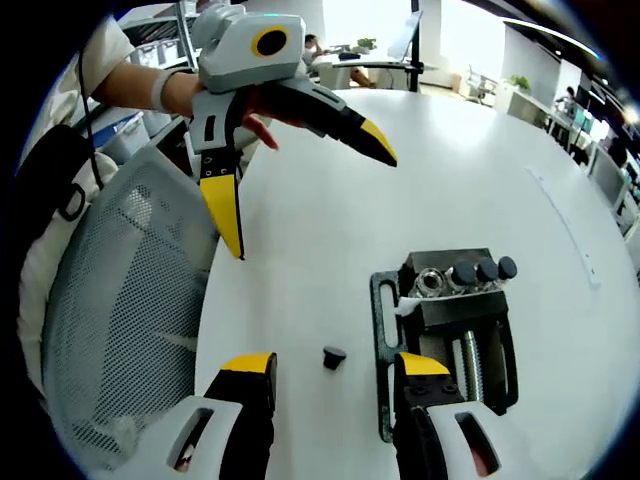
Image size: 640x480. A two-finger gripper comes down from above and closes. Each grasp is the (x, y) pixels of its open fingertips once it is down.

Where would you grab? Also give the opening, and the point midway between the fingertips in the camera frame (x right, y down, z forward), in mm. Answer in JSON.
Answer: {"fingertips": [[316, 375], [351, 341]], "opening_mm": 41, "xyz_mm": [4, 84, 158]}

